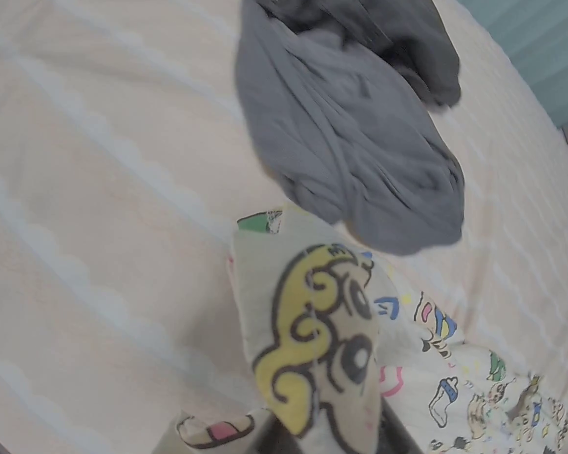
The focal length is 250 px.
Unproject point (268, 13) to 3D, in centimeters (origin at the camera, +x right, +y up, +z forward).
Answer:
(-2.1, 18.8, 18.8)

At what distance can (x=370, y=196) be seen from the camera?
0.159m

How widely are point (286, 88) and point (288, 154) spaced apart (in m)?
0.049

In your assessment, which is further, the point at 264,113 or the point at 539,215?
the point at 539,215

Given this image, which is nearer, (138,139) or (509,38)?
(138,139)

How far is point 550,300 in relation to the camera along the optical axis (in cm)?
28.2

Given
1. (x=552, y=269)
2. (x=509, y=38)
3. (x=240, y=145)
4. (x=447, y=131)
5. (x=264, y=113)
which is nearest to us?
(x=264, y=113)

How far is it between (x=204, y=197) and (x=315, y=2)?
191 mm

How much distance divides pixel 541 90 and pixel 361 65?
5.056 ft

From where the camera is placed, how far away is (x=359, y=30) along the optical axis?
0.190m

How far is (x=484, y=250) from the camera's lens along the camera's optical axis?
0.240 m

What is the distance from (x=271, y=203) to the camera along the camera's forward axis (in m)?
0.178

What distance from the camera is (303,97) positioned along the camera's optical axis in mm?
154

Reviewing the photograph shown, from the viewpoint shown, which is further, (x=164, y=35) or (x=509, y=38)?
(x=509, y=38)

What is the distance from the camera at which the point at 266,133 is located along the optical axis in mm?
153

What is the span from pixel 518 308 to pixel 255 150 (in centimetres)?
37.9

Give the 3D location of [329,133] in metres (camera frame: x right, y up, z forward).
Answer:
(0.027, 0.059, 0.152)

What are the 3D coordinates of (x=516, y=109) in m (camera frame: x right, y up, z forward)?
(0.599, 0.326, 0.456)

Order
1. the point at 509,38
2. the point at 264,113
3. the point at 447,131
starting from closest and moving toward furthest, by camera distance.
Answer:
the point at 264,113
the point at 447,131
the point at 509,38

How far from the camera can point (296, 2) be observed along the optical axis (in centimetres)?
17.8

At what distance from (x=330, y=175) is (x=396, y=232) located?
64 millimetres

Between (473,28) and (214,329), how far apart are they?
1.051m

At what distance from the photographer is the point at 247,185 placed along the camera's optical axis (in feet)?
0.574
